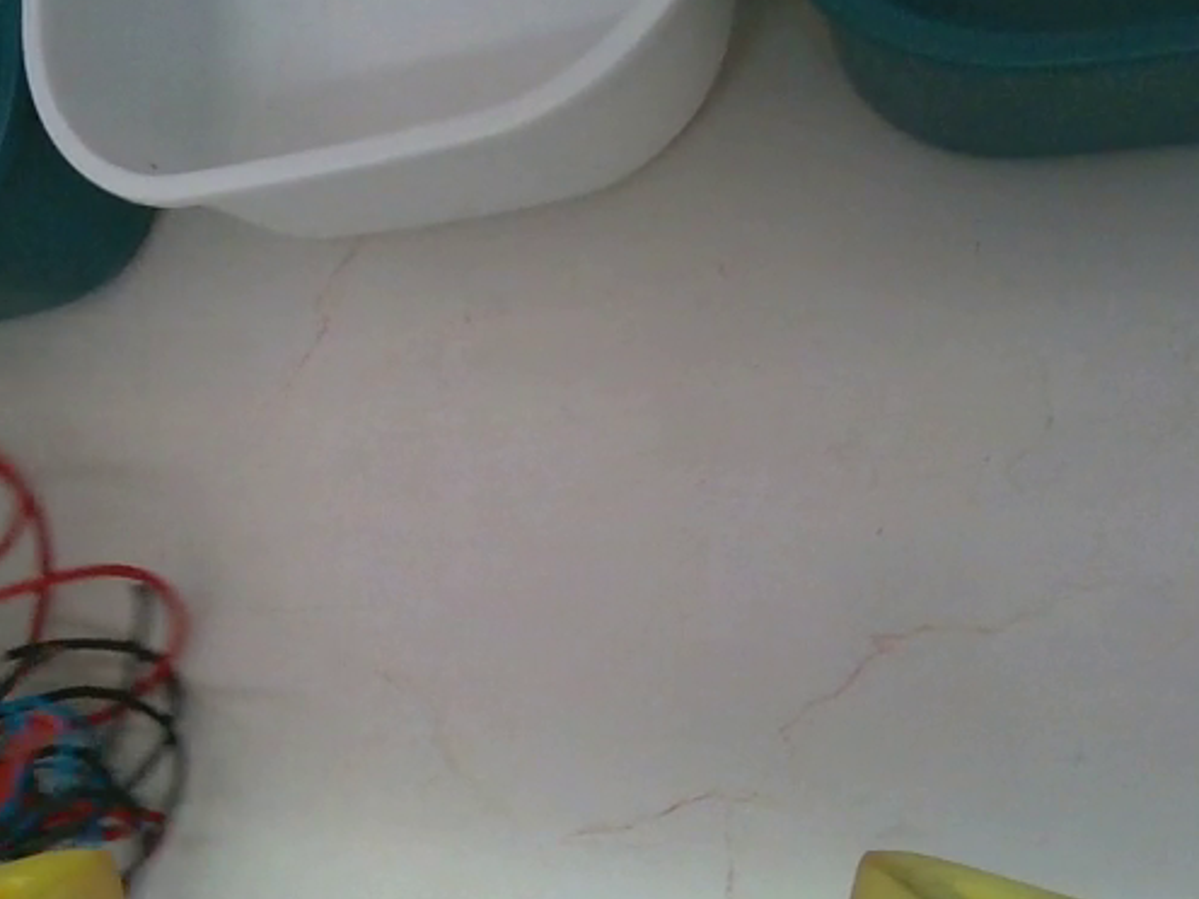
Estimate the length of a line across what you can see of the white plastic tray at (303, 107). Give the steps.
Physical size ≈ 14.7 cm
Edge pixels: (39, 108), (697, 108)
Size in the image = 697 - 39 = 658 px
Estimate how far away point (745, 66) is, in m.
0.216
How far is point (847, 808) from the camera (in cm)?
20.3
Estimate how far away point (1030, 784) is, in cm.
19.0
